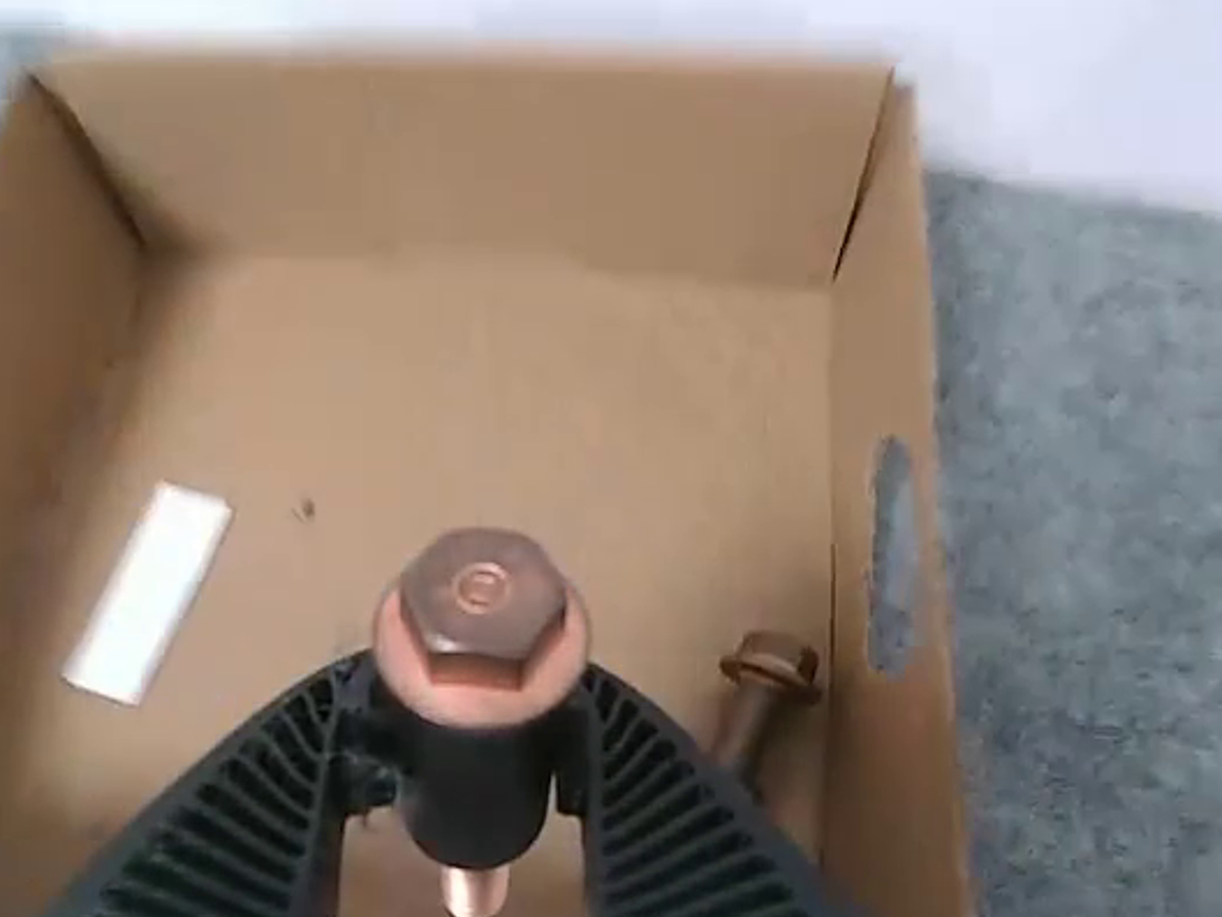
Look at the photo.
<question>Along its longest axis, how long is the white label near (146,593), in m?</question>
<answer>0.050 m.</answer>
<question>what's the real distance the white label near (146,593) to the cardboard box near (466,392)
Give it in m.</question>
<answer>0.088 m.</answer>
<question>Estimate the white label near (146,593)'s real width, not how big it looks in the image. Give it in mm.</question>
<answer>20 mm.</answer>
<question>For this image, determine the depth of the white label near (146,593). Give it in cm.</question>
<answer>24.0 cm.</answer>
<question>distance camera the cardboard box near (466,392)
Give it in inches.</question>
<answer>10.1 in.</answer>
